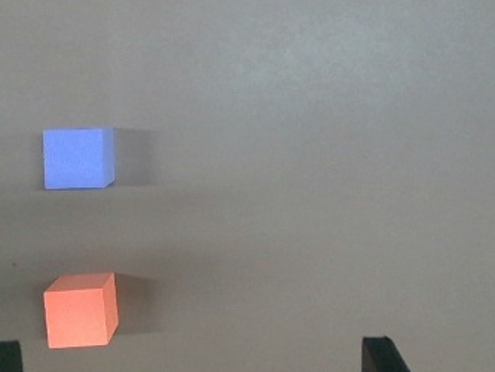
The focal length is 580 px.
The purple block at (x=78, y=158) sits 44.3 cm from the gripper's fingertips.
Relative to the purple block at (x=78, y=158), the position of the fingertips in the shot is lower.
